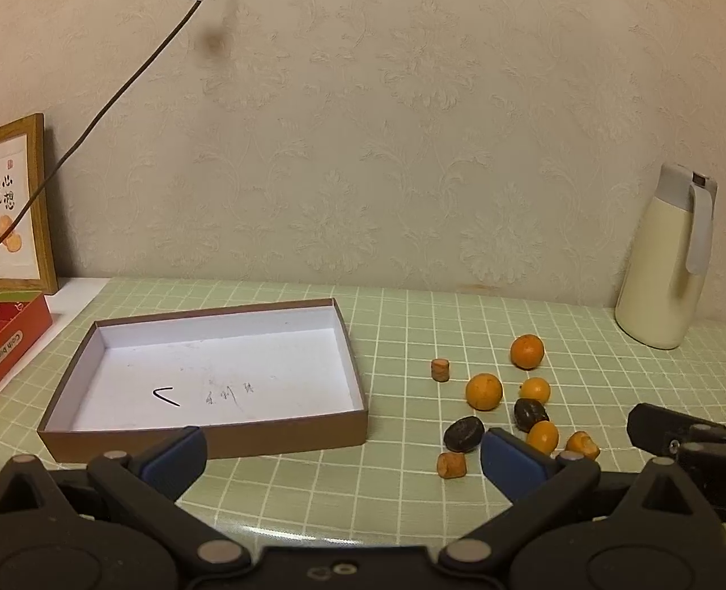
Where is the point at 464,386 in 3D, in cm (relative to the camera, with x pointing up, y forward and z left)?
(-10.3, 46.4, -11.6)

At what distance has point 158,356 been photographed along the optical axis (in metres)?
0.49

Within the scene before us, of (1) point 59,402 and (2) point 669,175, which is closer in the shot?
(1) point 59,402

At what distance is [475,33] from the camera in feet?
1.63

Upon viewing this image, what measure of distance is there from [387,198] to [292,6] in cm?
32.9

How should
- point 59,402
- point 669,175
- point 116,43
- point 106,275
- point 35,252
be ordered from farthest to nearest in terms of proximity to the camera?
point 106,275 > point 35,252 > point 116,43 > point 669,175 > point 59,402

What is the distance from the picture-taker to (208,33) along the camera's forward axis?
51.8cm

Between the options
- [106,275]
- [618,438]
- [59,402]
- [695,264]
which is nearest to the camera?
[59,402]

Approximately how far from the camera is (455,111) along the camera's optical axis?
21.88 inches

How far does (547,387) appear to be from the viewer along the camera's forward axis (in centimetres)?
42.2

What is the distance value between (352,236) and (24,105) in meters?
0.71

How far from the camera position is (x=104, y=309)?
58.9 centimetres

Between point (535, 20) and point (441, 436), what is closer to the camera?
point (441, 436)

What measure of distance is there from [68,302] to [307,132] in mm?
507

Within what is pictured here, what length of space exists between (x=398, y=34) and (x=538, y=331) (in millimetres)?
466

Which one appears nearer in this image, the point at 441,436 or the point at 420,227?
the point at 441,436

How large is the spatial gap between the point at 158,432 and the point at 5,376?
0.34 m

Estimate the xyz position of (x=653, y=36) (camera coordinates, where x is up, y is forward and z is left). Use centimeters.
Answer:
(41.3, 44.4, -45.0)

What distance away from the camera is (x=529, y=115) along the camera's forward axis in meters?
0.54

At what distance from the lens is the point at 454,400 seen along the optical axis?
44.2 centimetres

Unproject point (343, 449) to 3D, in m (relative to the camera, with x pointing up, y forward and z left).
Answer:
(-0.144, 0.378, 0.018)

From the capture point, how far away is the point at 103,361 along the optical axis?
47.4 cm

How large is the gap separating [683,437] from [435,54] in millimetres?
561
